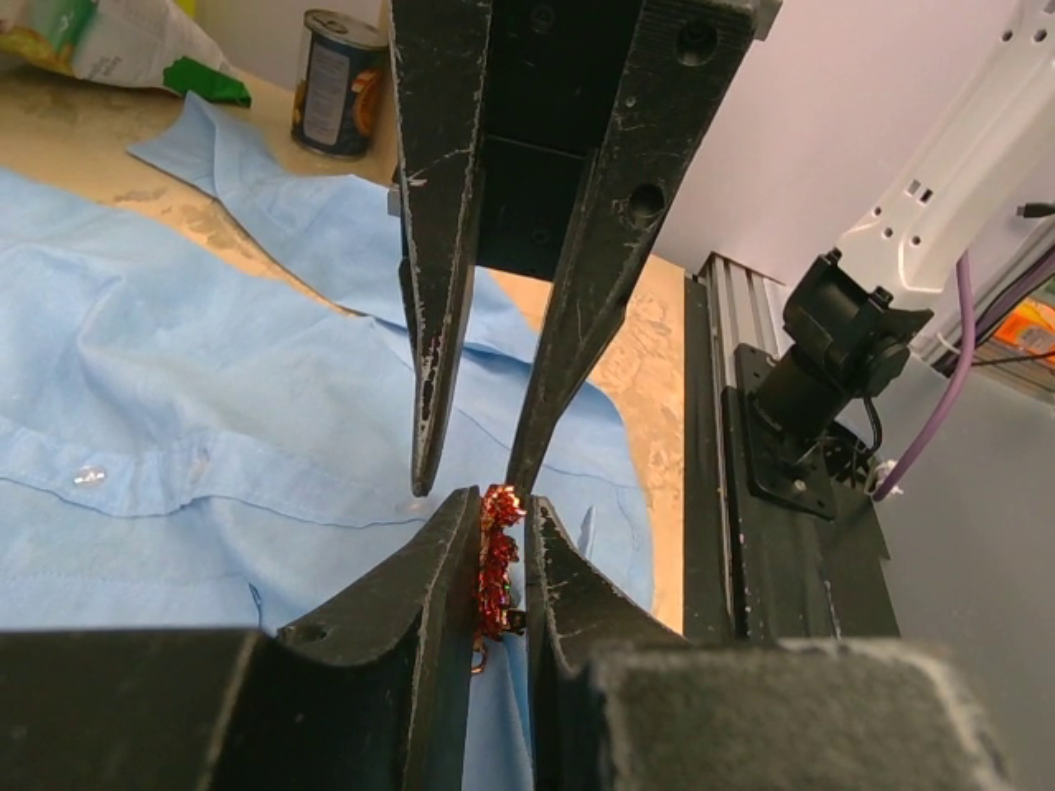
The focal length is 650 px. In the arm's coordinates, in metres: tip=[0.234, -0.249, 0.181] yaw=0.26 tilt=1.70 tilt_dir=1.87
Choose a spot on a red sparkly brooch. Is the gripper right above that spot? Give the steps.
Red sparkly brooch: at (493, 551)
Spot straight below the gripper: (502, 506)
Offset right in the image ≈ -0.003 m
Offset up in the image ≈ -0.016 m
Image right, in the arm's axes = (cos(yaw), sin(yaw)) = (cos(0.26), sin(0.26)) = (0.966, 0.257)
Image up, in the arm's axes = (-sin(yaw), cos(yaw)) = (-0.257, 0.966)
Move = offset right × image right + offset up × image up = -0.003 × (0.966, 0.257) + (-0.016) × (-0.257, 0.966) = (0.001, -0.016) m
Target = tip + move = (0.234, -0.249) + (0.001, -0.016) = (0.235, -0.265) m
Length of the move = √(0.001² + (-0.016)²) = 0.016 m
Lined up (within 0.02 m)? 0.016 < 0.02, so yes
